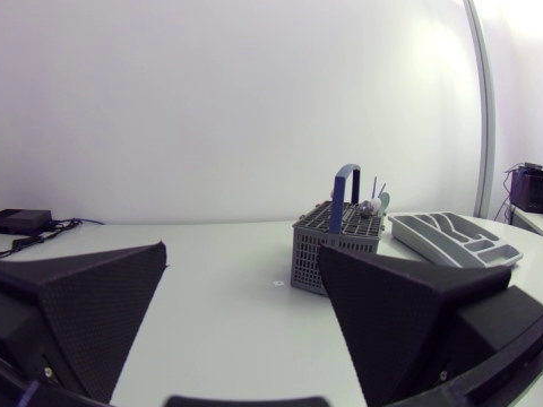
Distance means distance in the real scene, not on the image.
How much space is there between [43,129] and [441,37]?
5.748ft

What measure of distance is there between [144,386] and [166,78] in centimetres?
75.7

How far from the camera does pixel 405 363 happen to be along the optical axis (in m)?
0.05

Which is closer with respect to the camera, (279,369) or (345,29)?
(279,369)

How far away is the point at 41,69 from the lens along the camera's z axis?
0.51 metres

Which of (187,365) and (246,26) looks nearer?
(187,365)

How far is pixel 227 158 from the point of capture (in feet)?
2.52

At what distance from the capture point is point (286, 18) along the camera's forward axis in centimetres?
69.4

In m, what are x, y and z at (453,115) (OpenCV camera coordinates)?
(0.907, -0.402, 0.976)

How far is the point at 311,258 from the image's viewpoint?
1.377 ft

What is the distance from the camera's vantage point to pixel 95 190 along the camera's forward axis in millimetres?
679

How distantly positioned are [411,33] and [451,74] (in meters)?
0.32

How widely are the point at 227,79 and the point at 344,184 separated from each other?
0.53 m

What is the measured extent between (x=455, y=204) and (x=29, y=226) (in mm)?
1784

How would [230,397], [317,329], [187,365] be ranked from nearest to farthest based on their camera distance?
[230,397]
[187,365]
[317,329]

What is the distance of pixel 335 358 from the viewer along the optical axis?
0.912 ft

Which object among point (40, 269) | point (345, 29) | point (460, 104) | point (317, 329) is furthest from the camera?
point (460, 104)

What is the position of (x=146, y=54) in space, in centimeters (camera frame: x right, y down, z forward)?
(-37.5, -45.2, 61.8)

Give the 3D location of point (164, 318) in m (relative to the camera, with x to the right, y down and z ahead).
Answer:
(-0.157, 0.178, 0.338)

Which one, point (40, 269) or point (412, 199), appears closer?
point (40, 269)

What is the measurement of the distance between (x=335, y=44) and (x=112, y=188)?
89.5 cm

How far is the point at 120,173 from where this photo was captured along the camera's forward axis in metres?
0.69

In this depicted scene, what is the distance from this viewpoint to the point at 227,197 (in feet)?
2.61
